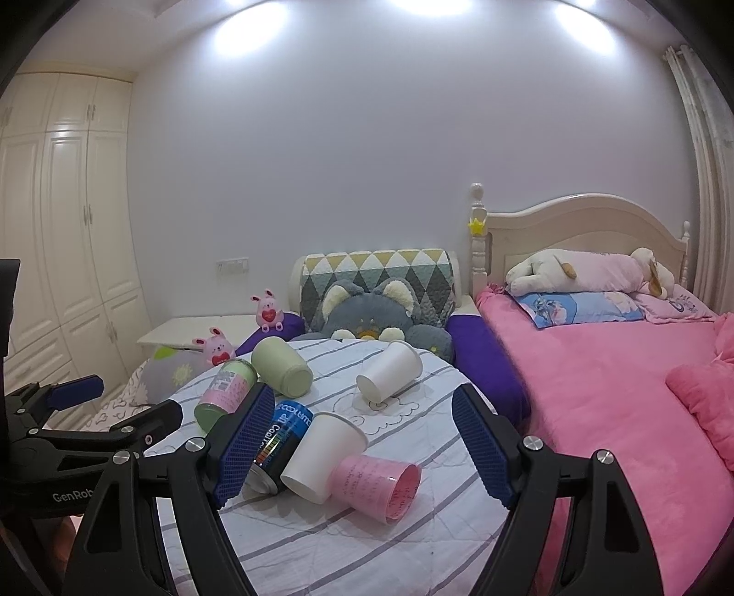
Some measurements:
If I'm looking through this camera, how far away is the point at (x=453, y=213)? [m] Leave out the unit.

1.189

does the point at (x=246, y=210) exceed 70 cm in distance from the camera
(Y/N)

Y.

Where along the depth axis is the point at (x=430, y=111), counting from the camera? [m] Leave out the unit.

1.020

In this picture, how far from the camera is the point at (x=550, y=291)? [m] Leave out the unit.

0.966

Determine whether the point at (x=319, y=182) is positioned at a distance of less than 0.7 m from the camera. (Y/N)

N.

